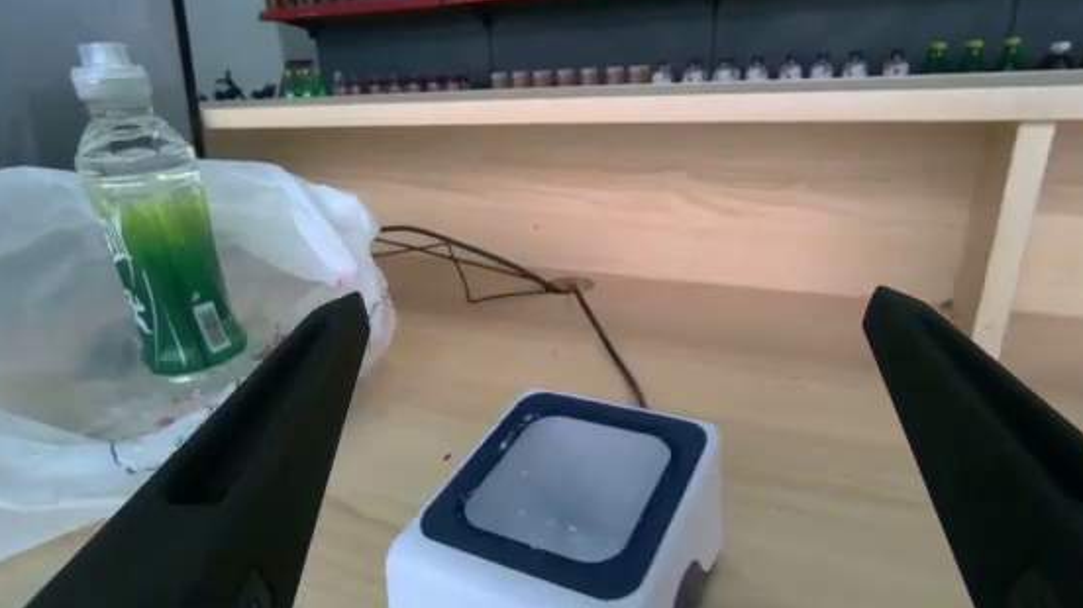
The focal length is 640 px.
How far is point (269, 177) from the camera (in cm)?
51.7
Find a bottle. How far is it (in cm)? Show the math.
Pixel: (161, 250)
Edges: (94, 44), (207, 368)
Apparent span = sqrt((207 - 94)^2 + (368 - 44)^2) = 343 px
Physical span: about 22.6 cm
Distance from the camera = focal length * physical span / apparent span = 640 * 22.6 / 343 = 42.2 cm
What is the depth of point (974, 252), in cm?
46.0
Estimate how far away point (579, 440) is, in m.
0.270
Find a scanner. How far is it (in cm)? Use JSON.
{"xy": [562, 534], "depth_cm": 22.7}
